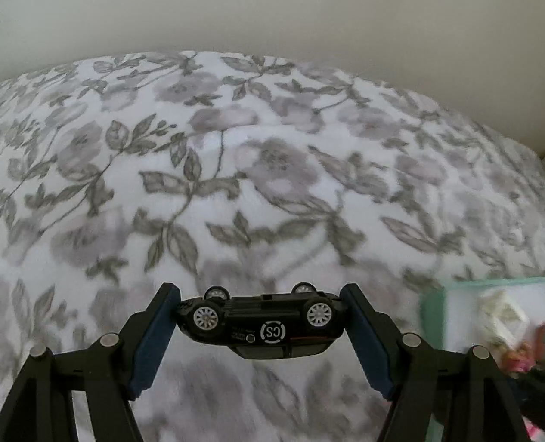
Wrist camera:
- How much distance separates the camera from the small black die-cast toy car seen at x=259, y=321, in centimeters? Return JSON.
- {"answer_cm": 9.6}
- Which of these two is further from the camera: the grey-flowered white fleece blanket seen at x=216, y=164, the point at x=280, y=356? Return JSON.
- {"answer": "grey-flowered white fleece blanket seen at x=216, y=164"}
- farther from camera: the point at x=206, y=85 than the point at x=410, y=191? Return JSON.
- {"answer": true}
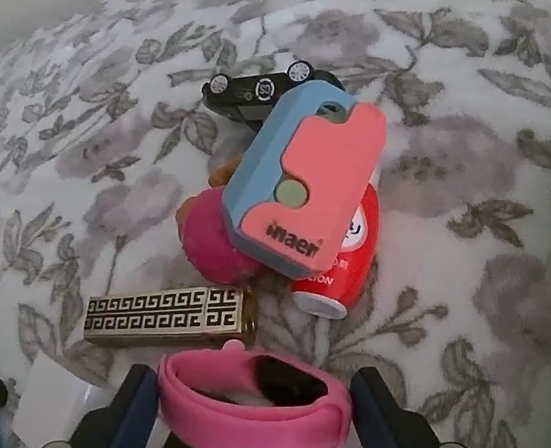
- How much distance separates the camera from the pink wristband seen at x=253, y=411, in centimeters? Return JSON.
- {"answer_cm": 9.6}
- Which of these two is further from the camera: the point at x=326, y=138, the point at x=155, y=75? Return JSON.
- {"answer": "point at x=155, y=75"}
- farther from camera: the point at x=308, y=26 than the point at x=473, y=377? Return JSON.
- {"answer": true}
